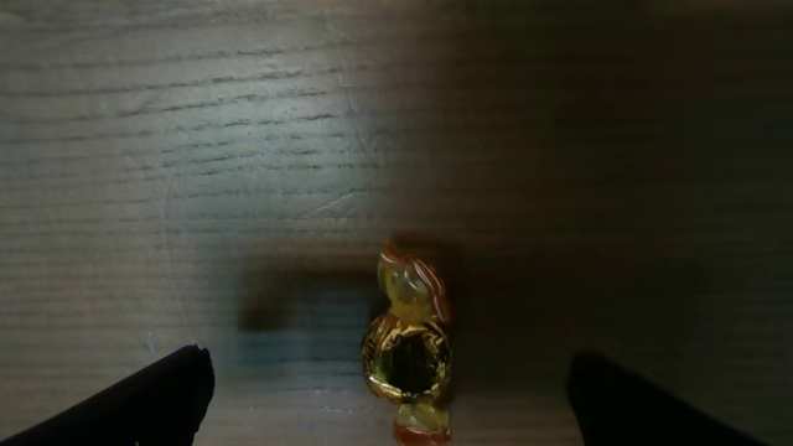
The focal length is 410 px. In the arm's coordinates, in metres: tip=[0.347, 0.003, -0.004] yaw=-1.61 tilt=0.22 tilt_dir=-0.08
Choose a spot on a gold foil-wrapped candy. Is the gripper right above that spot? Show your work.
Gold foil-wrapped candy: at (405, 353)
Going straight down, the gripper lands at: (395, 351)
Offset right in the picture ≈ 0.002 m
Offset up in the picture ≈ 0.001 m
Picture right, in the arm's axes = (cos(yaw), sin(yaw)) = (cos(-1.61), sin(-1.61)) = (-0.039, -0.999)
Picture up, in the arm's axes = (-sin(yaw), cos(yaw)) = (0.999, -0.039)
Move = offset right × picture right + offset up × picture up = 0.002 × (-0.039, -0.999) + 0.001 × (0.999, -0.039) = (0.001, -0.002) m
New position = tip + move = (0.347, 0.003) + (0.001, -0.002) = (0.348, 0.001) m
Length of the move = √(0.001² + (-0.002)²) = 0.002 m
Lined up (within 0.02 m)? 0.002 < 0.02, so yes
